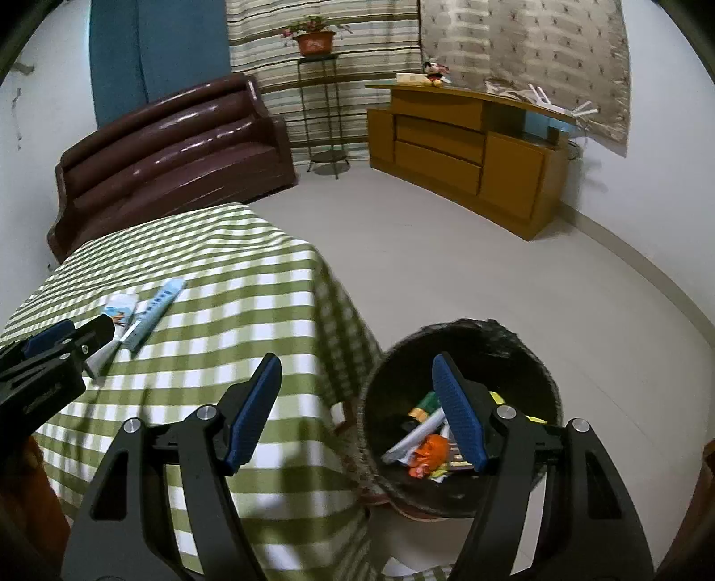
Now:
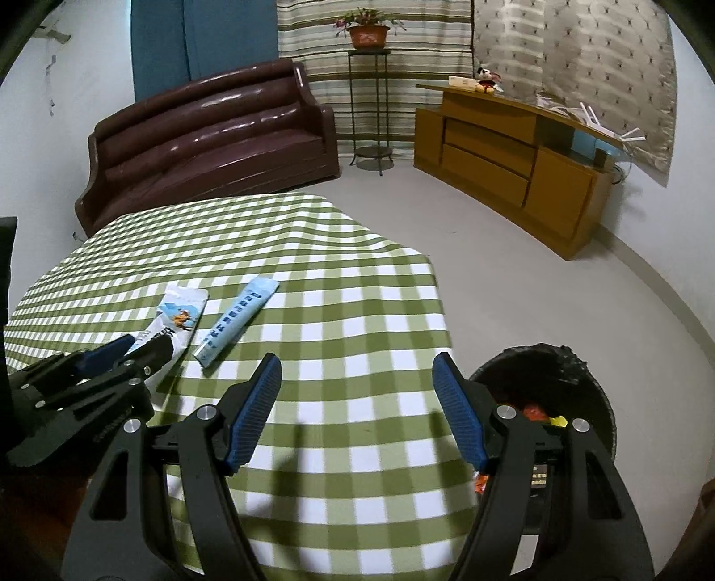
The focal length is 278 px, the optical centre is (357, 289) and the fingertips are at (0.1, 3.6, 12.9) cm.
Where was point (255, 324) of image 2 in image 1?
[166, 315]
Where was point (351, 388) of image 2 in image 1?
[221, 357]
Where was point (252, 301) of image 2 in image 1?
[164, 298]
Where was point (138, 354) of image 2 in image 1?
[76, 334]
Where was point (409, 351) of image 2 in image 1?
[270, 324]
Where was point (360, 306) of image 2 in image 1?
[239, 292]
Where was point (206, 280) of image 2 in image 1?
[139, 287]
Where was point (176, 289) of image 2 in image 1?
[117, 296]
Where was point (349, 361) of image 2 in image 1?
[224, 336]
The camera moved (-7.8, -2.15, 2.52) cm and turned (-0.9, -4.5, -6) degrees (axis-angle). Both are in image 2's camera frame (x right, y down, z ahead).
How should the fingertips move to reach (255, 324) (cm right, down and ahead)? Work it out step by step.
Match in image 1: (166, 315)
Lens distortion: too large to triangulate
Estimated depth ≈ 18.3 cm
Right of the camera ≈ -7.1 cm
Down from the camera ≈ 2.5 cm
Offset = (right, down, depth) − fingertips = (-7.1, 2.5, 18.3) − (0.1, 3.6, 12.9) = (-7.2, -1.1, 5.4) cm
Is that point where the fingertips would close? no
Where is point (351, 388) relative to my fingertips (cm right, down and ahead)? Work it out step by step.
Match in image 1: (221, 357)
Lens distortion: too large to triangulate
Estimated depth ≈ 14.7 cm
Right of the camera ≈ -0.4 cm
Down from the camera ≈ 5.5 cm
Offset = (right, down, depth) − fingertips = (-0.4, 5.5, 14.7) − (0.1, 3.6, 12.9) = (-0.5, 1.9, 1.8) cm
Is that point where the fingertips would close? no
